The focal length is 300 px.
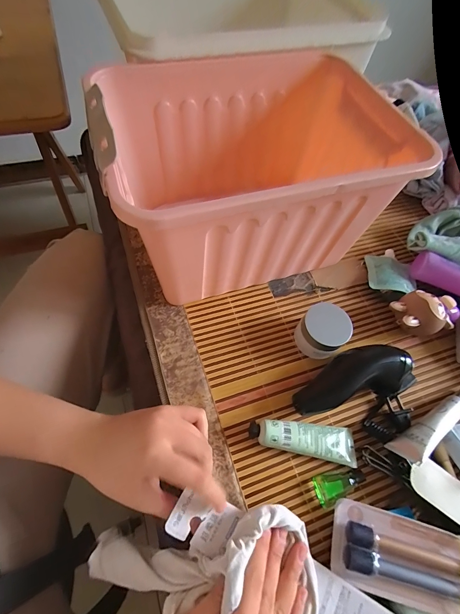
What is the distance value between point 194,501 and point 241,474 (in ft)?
0.179

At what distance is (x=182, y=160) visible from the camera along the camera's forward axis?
0.409 meters

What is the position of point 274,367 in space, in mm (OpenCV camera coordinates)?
(52, 70, 343)

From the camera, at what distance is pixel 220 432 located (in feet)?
0.998

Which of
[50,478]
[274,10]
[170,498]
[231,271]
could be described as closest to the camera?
[170,498]

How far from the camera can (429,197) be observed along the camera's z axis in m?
0.475

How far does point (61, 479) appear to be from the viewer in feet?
1.425

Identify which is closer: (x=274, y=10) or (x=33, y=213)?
(x=274, y=10)

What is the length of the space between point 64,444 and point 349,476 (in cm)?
27.3

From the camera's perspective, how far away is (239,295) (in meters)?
0.382

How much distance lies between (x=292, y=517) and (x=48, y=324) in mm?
353

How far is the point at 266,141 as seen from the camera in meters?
0.400

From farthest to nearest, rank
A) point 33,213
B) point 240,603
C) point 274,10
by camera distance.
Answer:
point 33,213, point 274,10, point 240,603

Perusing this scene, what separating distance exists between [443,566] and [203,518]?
0.206 m

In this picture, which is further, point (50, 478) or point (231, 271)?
point (50, 478)

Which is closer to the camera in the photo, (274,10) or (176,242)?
(176,242)

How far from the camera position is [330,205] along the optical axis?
0.280 meters

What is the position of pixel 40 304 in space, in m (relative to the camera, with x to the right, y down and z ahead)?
(-0.244, -0.004, 0.382)

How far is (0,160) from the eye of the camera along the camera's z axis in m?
0.919

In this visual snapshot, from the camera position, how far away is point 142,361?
1.117ft

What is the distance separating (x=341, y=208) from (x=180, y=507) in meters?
0.310

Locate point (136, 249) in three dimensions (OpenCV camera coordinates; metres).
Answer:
(-0.127, -0.078, 0.401)

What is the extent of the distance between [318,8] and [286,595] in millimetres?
834
